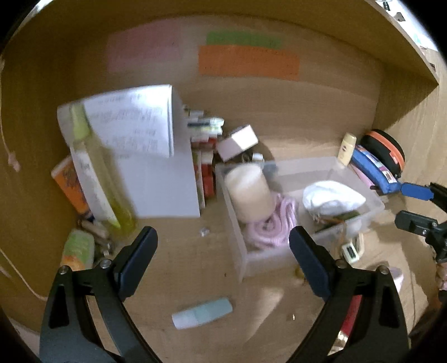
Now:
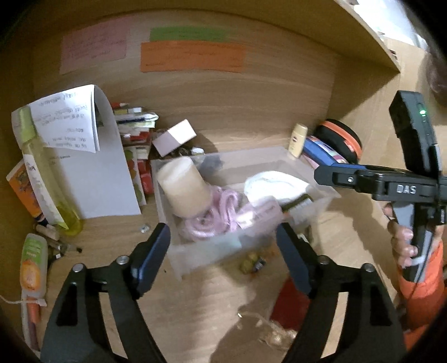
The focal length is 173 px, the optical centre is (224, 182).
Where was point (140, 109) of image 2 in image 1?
[202, 113]
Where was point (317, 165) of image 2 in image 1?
[364, 176]
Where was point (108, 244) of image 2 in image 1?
[164, 245]
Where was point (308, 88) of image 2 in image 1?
[356, 98]
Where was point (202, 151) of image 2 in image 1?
[261, 157]
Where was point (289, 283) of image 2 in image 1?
hidden
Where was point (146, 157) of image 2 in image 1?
[210, 161]
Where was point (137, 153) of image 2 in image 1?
[201, 157]
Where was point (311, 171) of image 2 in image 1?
[358, 181]
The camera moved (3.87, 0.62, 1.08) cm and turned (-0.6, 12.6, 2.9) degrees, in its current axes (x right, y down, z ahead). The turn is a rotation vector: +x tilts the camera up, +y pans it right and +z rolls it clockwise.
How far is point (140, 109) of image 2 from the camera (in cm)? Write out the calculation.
Same point in image 1: (202, 113)
Lens distortion: too large to triangulate
Depth ≈ 24.5 cm
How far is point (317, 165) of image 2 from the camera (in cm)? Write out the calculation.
Same point in image 1: (364, 176)
Lens distortion: too large to triangulate
Depth ≈ 40.7 cm
